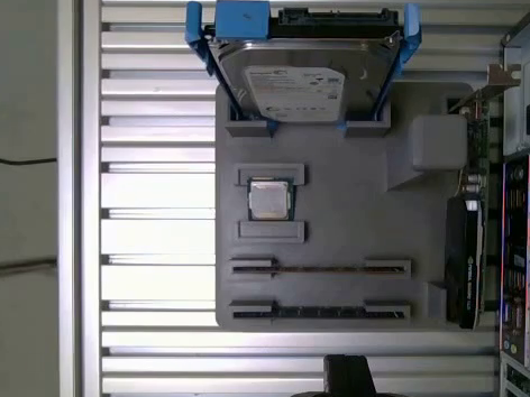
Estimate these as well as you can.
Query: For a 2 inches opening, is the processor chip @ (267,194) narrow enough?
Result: yes
